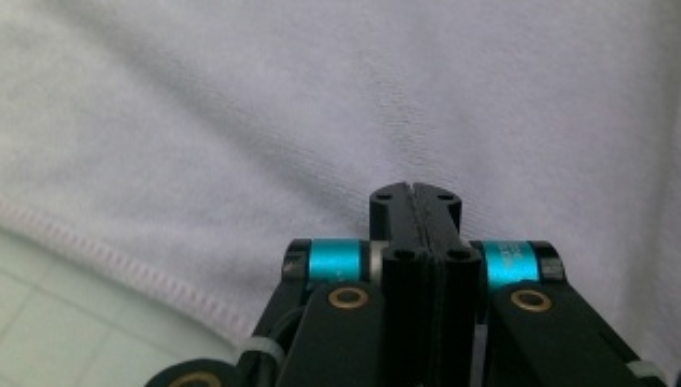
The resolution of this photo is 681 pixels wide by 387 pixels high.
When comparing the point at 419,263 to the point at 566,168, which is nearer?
the point at 419,263

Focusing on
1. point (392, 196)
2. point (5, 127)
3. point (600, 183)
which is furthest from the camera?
point (5, 127)

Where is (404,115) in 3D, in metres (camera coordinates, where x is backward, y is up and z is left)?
(-0.133, 0.022, -0.019)

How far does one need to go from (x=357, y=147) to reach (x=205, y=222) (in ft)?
0.147

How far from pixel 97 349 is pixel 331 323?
73 mm

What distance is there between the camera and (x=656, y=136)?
0.444 feet

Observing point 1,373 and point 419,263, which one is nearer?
point 419,263

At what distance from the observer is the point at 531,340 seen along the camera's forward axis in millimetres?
62

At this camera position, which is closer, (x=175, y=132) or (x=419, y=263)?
(x=419, y=263)

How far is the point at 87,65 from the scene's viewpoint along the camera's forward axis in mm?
153

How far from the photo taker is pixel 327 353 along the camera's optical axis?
61mm

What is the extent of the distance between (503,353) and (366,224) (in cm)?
5.0

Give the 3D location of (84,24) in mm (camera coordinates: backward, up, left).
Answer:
(-159, 56, 84)

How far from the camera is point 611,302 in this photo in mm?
99

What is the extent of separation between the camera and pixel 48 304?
118 mm

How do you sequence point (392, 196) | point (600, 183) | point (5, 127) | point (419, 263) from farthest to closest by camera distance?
point (5, 127) → point (600, 183) → point (392, 196) → point (419, 263)

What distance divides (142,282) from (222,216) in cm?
2.6

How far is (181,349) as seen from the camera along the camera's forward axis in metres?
0.109

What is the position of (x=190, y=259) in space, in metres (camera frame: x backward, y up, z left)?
(-0.119, -0.017, 0.038)

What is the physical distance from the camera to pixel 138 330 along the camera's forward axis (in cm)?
11.2

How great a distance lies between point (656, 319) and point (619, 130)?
0.058m

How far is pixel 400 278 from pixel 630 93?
11.3 cm

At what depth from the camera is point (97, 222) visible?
0.415 ft
